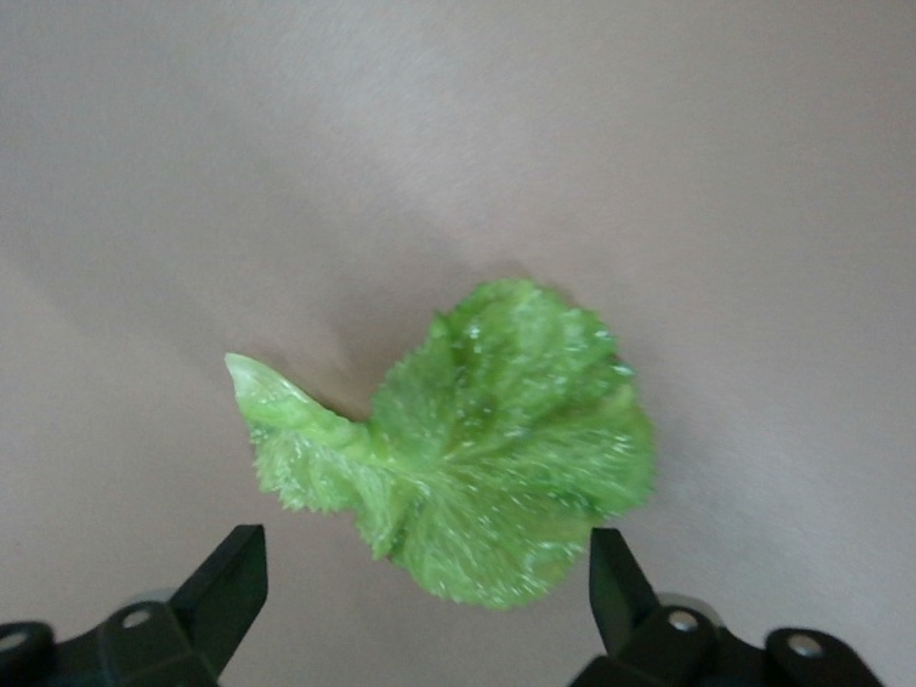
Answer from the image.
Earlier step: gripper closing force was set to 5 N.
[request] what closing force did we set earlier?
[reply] 5 N
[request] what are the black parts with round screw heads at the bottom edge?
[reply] They look like the fingers of the gripper.
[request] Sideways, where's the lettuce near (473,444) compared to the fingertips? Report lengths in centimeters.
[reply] 1.4 centimeters right
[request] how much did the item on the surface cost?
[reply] can't tell from the photo
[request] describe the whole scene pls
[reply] A single green lettuce leaf lies on a plain, pale greyish-beige surface, with soft shadows around it. Two black gripper fingers reach in from the bottom left and bottom right corners. Nothing else is in view.
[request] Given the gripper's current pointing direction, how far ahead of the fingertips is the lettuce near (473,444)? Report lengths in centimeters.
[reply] 5.5 centimeters
